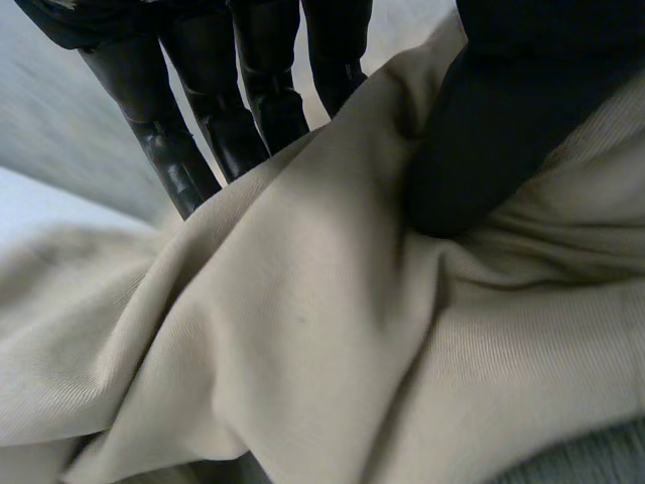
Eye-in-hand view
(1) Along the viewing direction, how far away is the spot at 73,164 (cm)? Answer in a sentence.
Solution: The camera is separated from the spot at 73,164 by 49.4 centimeters.
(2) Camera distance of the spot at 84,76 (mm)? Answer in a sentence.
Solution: Relative to the camera, the spot at 84,76 sits at a depth of 464 millimeters.
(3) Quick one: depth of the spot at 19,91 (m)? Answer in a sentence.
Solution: The estimated depth of the spot at 19,91 from the camera is 0.461 meters.
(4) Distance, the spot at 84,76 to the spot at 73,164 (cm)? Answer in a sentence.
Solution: distance from the spot at 84,76 to the spot at 73,164 is roughly 10.8 centimeters
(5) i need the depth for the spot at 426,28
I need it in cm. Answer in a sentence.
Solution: In camera coordinates, the spot at 426,28 has a depth of 49.1 centimeters.
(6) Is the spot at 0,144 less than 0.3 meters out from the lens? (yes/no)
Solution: no
